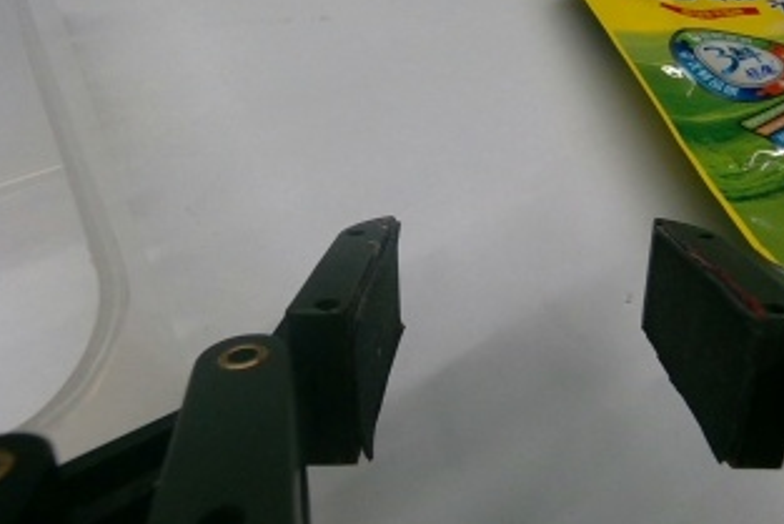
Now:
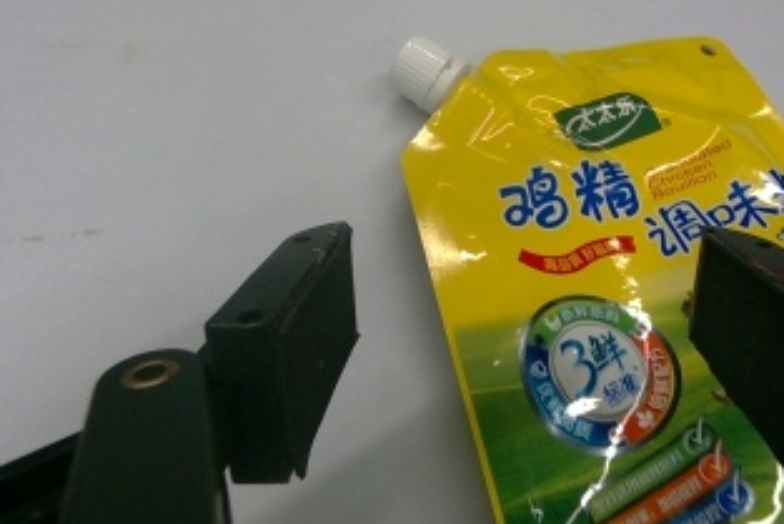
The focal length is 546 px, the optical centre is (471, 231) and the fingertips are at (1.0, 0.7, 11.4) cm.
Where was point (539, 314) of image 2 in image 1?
[682, 31]
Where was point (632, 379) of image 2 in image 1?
[770, 67]
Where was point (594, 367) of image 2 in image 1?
[735, 58]
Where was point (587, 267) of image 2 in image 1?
[718, 18]
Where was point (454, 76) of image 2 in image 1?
out of view
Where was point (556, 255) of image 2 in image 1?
[691, 9]
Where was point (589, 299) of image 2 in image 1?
[724, 31]
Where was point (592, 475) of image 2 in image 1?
[744, 111]
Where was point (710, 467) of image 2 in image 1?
out of view
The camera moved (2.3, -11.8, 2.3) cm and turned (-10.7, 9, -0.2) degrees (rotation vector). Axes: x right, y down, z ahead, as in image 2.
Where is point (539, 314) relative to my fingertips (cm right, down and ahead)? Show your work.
Match in image 1: (682, 31)
Lens distortion: small
With the camera's turn undone = (682, 31) rotated by (10.7, -9, 0.2) degrees = (603, -81)
Shift in y = -81 - 314 = -395 px
Pixels from centre = -81 - 231 = -312 px
Depth = (focal length × move down - pixels from centre × move ahead) / shift = (546 × (-11.8) - (-312) × 2.3) / (-395) = (-6442.8 - (-717.6)) / (-395) = -5725.2 / (-395) = 14.5 cm
Right of the camera = (x - centre x) × depth / focal length = (539 - 471) × 14.5 / 546 = 1.8 cm
Down from the camera = (y - centre y) × depth / focal length = (314 - 231) × 14.5 / 546 = 2.2 cm
Offset = (right, down, depth) - fingertips = (1.8, 2.2, 14.5) - (1.0, 0.7, 11.4) = (0.8, 1.5, 3.1) cm
Between the fingers? no
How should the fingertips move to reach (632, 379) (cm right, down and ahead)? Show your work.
Match in image 1: (770, 67)
Lens distortion: small
With the camera's turn undone = (770, 67) rotated by (10.7, -9, 0.2) degrees = (684, -35)
Shift in y = -35 - 379 = -414 px
Pixels from centre = -35 - 231 = -266 px
Depth = (focal length × move down - pixels from centre × move ahead) / shift = (546 × (-11.8) - (-266) × 2.3) / (-414) = (-6442.8 - (-611.8)) / (-414) = -5831 / (-414) = 14.1 cm
Right of the camera = (x - centre x) × depth / focal length = (632 - 471) × 14.1 / 546 = 4.2 cm
Down from the camera = (y - centre y) × depth / focal length = (379 - 231) × 14.1 / 546 = 3.8 cm
Offset = (right, down, depth) - fingertips = (4.2, 3.8, 14.1) - (1.0, 0.7, 11.4) = (3.2, 3.1, 2.7) cm
Between the fingers? no
